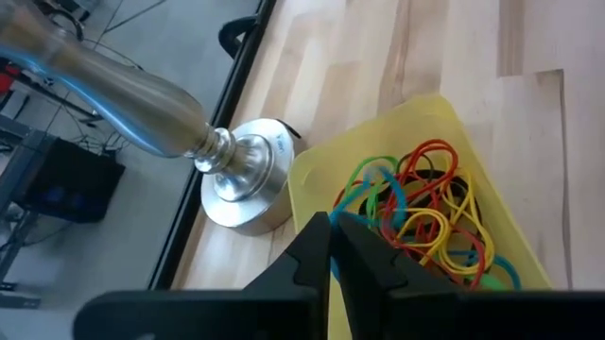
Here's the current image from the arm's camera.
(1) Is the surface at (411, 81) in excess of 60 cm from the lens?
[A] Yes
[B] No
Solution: B
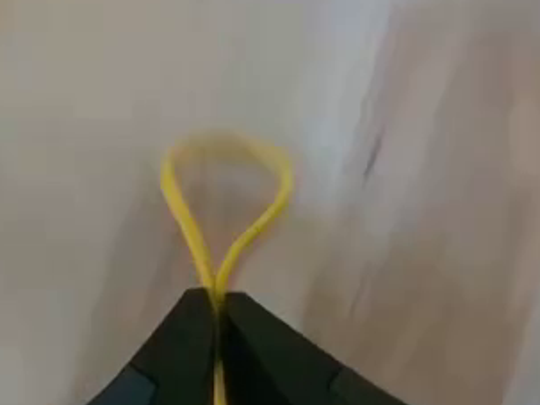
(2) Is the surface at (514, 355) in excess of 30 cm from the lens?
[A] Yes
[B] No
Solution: B
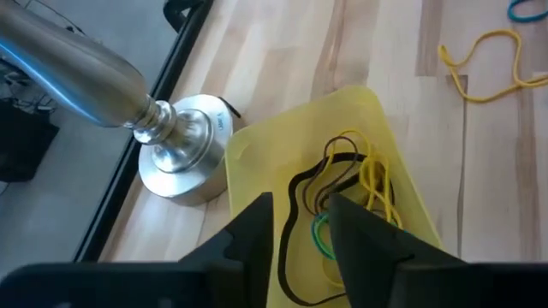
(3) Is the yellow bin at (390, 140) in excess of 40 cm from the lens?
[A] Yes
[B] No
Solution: B
